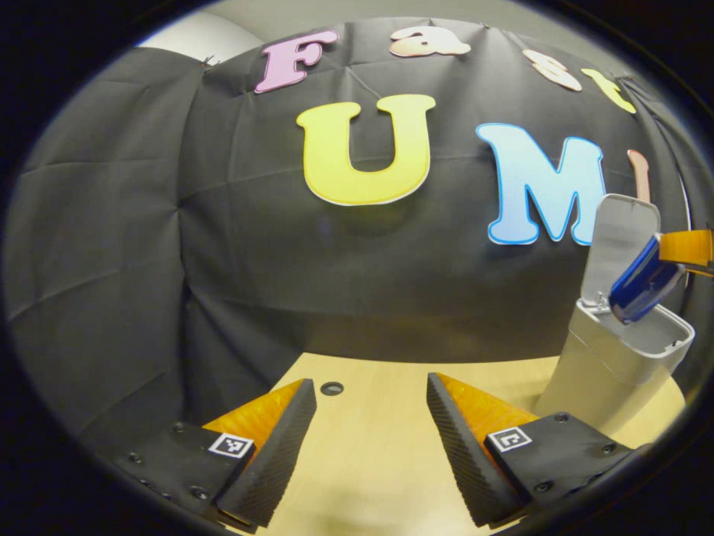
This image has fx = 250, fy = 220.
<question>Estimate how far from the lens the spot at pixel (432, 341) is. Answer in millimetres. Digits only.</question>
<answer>613</answer>
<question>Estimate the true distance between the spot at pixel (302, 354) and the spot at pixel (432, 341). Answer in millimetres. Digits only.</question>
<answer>401</answer>
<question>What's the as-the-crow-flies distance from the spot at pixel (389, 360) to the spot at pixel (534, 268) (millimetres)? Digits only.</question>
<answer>492</answer>
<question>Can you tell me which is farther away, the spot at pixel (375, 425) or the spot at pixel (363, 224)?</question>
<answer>spot at pixel (363, 224)</answer>
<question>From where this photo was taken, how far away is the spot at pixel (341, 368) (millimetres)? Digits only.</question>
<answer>650</answer>
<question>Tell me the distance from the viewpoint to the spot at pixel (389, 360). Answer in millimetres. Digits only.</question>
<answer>655</answer>
